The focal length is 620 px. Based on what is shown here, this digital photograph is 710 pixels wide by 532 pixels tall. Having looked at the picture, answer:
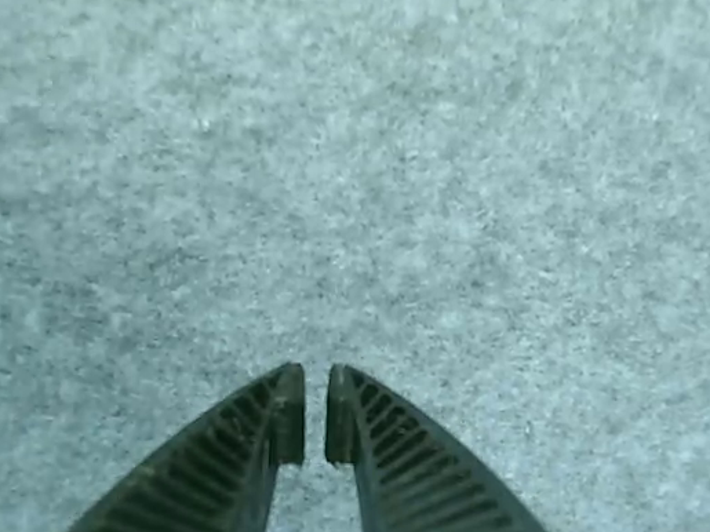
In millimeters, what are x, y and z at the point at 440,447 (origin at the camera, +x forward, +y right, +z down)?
(101, 14, 30)

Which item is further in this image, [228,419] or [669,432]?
[669,432]

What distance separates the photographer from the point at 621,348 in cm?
17.2

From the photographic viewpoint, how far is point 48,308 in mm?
149

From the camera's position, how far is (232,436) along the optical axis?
0.103 m

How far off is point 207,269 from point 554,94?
0.105 m

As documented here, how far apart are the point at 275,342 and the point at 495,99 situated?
88 millimetres

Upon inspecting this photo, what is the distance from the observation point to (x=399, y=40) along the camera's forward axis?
166 millimetres

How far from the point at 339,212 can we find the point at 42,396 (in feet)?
0.277

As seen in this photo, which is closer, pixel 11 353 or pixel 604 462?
pixel 11 353

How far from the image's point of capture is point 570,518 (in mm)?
167

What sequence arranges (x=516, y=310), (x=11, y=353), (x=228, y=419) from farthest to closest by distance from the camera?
(x=516, y=310) > (x=11, y=353) > (x=228, y=419)

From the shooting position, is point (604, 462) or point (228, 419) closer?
point (228, 419)

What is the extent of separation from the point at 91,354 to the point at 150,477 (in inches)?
2.74

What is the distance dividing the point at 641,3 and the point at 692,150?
0.044 meters

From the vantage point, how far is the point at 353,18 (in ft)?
0.538

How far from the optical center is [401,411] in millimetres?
113

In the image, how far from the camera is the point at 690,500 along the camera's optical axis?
0.569 feet

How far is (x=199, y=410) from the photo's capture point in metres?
0.153

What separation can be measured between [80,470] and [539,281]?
0.125 m

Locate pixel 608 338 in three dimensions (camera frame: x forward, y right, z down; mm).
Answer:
(171, 69, 20)

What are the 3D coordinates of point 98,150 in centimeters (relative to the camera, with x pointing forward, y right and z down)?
(15.2, -6.3, -2.8)

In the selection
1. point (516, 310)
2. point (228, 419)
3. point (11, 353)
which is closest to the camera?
point (228, 419)
